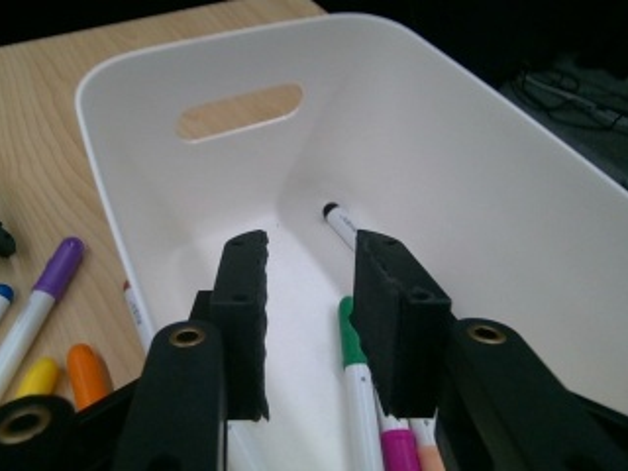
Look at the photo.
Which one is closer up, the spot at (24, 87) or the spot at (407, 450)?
The spot at (407, 450), by the look of it.
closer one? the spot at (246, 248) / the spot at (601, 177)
It looks like the spot at (246, 248) is nearer.
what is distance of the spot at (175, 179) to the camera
It's 0.260 m away.
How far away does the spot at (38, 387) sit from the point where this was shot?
Roughly 0.222 m.
